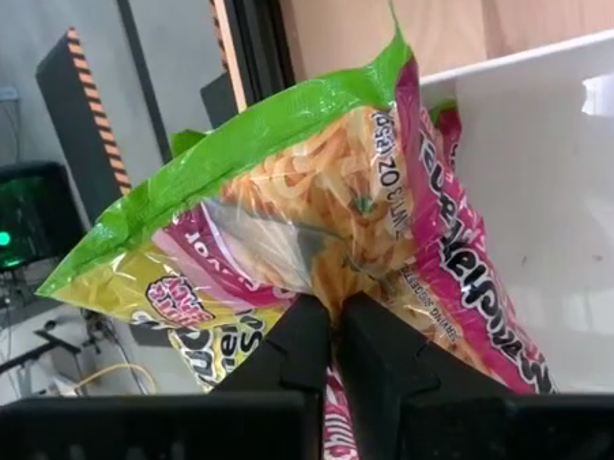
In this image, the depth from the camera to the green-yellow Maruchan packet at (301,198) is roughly 9.8cm.
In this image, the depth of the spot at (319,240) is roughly 10.0cm.
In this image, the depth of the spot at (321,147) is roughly 9.8cm.
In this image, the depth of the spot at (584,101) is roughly 15.5cm.
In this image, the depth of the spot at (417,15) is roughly 19.2cm.
